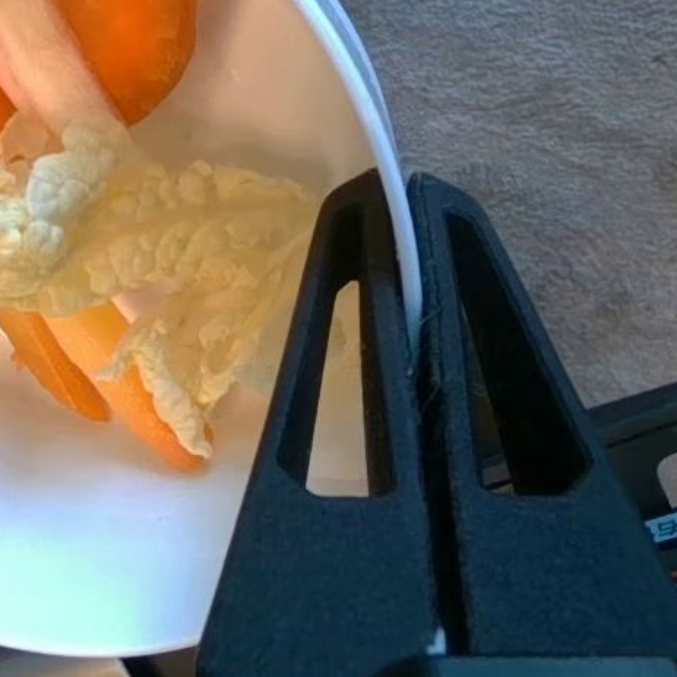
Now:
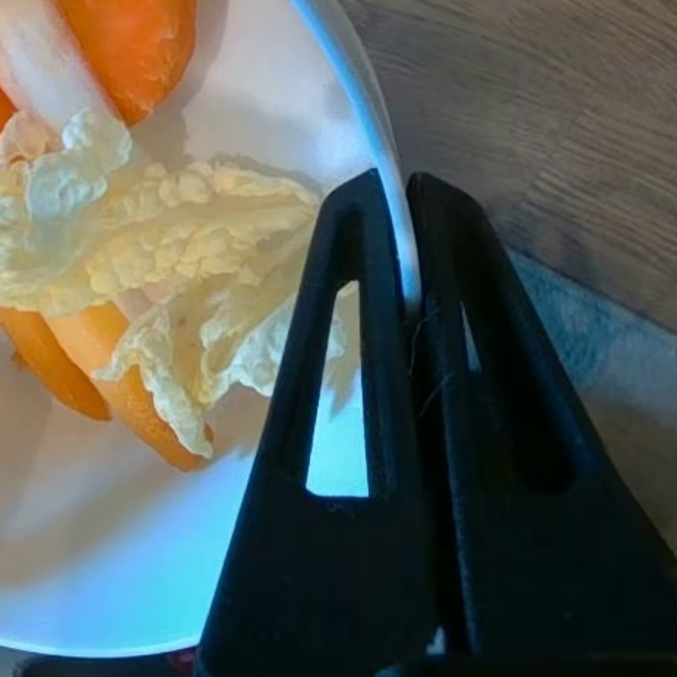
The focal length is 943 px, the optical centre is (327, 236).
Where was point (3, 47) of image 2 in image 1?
moved
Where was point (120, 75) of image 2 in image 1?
moved
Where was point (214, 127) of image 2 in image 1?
moved
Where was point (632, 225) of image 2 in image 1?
out of view
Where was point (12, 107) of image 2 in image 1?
moved
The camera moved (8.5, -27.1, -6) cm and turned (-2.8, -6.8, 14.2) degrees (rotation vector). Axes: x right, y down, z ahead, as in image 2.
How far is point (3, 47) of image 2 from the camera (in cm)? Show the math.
In image 1: it moved, so can't triangulate
Estimated depth ≈ 10.5 cm
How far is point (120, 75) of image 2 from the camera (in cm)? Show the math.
In image 1: it moved, so can't triangulate
Estimated depth ≈ 11.0 cm
